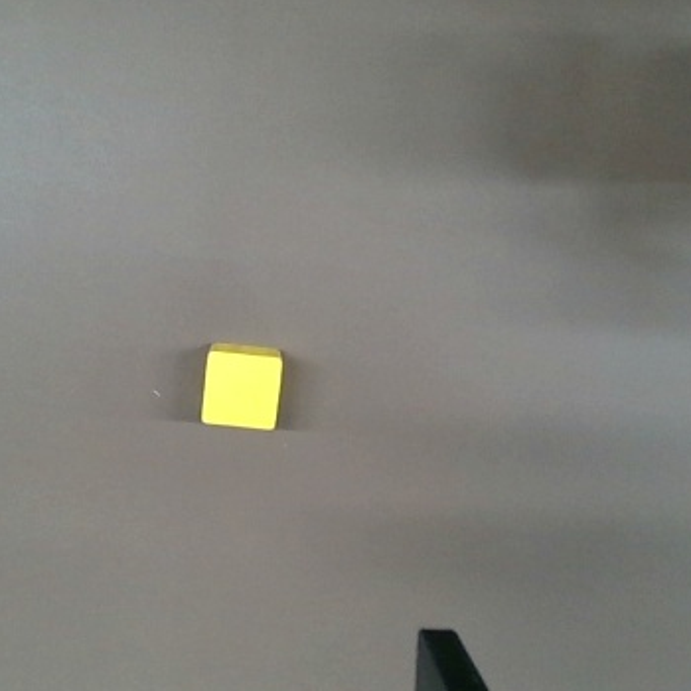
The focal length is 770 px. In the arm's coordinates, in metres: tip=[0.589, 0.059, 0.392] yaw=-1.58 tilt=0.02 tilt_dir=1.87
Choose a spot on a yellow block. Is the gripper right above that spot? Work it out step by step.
Yellow block: pixel (241, 376)
Going straight down, the gripper lands at: (240, 397)
Error right in the picture ~ 0.001 m
Error up in the picture ~ 0.014 m
Picture right, in the arm's axes = (cos(yaw), sin(yaw)) = (cos(-1.58), sin(-1.58)) = (-0.009, -1.000)
Picture up, in the arm's axes = (-sin(yaw), cos(yaw)) = (1.000, -0.009)
Move = error right * picture right + error up * picture up = 0.001 * (-0.009, -1.000) + 0.014 * (1.000, -0.009) = (0.014, -0.001) m
Target = tip + move = (0.589, 0.059) + (0.014, -0.001) = (0.603, 0.058) m
Distance to move = sqrt(0.014**2 + (-0.001)**2) = 0.014 m
Lined up (within 0.02 m)? 0.014 < 0.02, so yes
